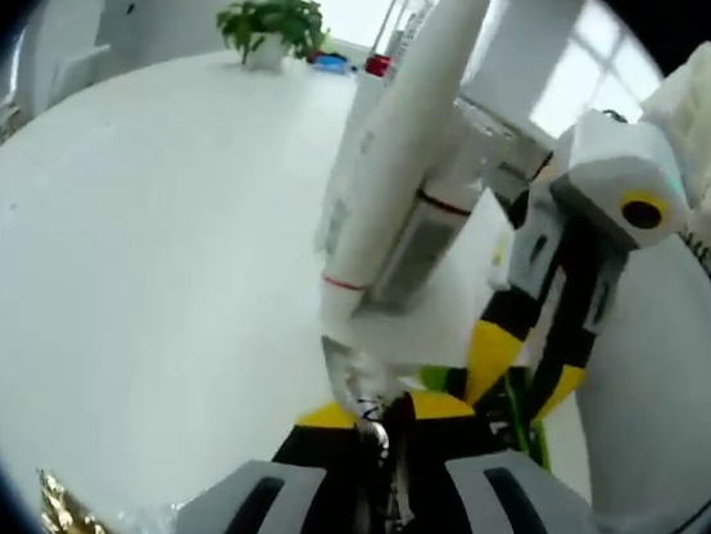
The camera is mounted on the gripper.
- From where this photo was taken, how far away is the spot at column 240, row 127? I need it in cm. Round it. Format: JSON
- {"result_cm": 31}
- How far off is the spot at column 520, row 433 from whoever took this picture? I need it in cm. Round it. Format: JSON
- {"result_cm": 12}
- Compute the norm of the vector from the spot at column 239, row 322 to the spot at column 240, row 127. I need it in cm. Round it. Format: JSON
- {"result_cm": 29}
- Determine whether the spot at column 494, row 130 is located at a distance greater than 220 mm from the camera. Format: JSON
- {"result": false}
